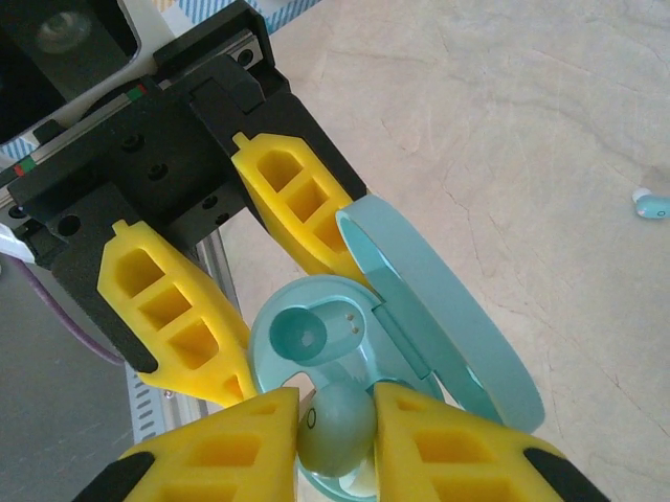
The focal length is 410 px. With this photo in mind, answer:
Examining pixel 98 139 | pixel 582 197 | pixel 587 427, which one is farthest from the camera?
pixel 582 197

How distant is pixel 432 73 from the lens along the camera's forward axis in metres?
0.420

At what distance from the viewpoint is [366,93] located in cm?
44.6

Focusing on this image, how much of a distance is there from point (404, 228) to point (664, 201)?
1.006 ft

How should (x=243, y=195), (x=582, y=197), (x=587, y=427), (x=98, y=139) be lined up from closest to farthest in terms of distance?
(x=98, y=139)
(x=243, y=195)
(x=587, y=427)
(x=582, y=197)

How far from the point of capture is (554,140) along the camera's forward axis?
34.7cm

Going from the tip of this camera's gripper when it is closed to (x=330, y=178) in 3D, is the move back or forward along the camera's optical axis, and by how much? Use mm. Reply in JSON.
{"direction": "forward", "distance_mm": 21}

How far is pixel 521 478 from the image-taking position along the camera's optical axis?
0.056 metres

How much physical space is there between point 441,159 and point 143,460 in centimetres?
36.7

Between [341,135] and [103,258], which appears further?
[341,135]

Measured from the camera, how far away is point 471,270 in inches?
13.23

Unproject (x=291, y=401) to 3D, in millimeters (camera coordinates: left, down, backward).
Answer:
(8, 29, -81)

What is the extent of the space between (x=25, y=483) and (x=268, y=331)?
19.93 inches

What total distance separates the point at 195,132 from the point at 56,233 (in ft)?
0.158

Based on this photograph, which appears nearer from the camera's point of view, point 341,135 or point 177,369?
point 177,369

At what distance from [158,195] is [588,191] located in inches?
12.66

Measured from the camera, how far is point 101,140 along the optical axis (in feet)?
0.358

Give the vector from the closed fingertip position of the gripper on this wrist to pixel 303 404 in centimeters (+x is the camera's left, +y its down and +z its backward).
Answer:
(0.8, 0.1, -0.5)

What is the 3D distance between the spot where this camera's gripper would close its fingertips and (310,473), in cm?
1.5

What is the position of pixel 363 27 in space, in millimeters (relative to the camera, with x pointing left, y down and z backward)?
(-40, -267, -484)

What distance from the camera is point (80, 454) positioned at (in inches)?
16.71

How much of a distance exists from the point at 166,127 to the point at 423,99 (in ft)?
1.145

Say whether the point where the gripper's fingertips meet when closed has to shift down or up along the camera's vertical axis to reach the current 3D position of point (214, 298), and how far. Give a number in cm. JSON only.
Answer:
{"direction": "up", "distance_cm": 2.3}

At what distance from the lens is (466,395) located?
0.096m

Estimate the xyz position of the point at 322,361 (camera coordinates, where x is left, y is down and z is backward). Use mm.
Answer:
(2, 28, -105)

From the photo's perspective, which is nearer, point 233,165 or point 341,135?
point 233,165

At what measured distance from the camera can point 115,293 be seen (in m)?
0.101
